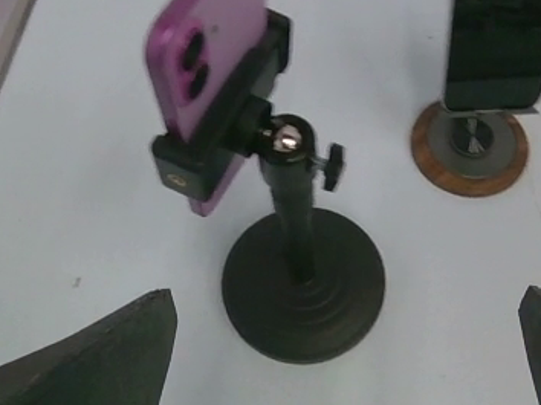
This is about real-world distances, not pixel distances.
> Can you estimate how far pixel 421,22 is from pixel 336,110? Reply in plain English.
That's roughly 12.4 cm.
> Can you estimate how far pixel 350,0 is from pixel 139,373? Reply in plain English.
That's roughly 47.9 cm.
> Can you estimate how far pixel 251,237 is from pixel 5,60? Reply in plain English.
That's roughly 29.9 cm.
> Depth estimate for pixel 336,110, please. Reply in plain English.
Its depth is about 48.6 cm.
